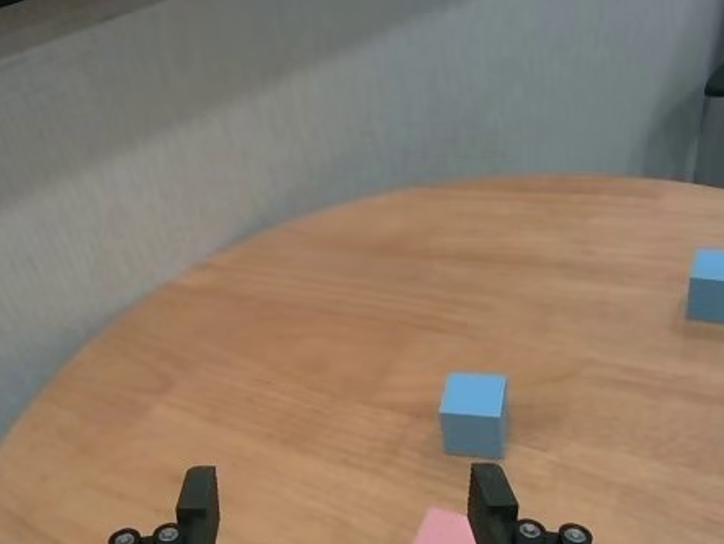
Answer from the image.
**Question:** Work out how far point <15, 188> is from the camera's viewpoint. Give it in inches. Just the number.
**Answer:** 17.1

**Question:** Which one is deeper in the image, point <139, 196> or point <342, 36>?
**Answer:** point <342, 36>

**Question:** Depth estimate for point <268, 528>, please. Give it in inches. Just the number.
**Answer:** 12.1

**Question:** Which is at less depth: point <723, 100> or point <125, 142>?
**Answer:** point <125, 142>

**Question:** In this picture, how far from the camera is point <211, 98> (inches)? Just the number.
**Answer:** 21.1

